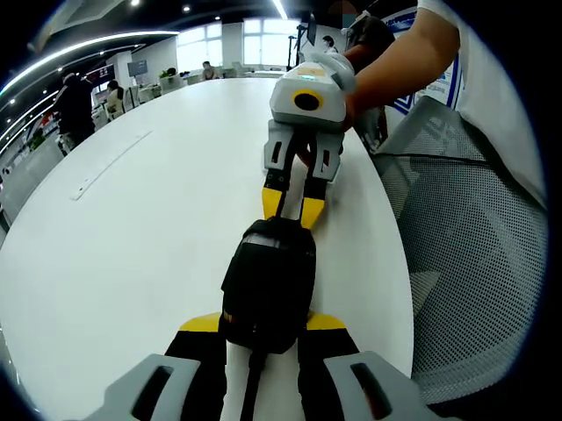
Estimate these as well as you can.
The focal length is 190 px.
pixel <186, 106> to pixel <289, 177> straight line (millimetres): 680
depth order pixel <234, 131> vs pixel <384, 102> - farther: pixel <234, 131>
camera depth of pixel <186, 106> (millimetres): 596
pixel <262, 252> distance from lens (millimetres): 88
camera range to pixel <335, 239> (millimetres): 200
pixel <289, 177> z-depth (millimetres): 209
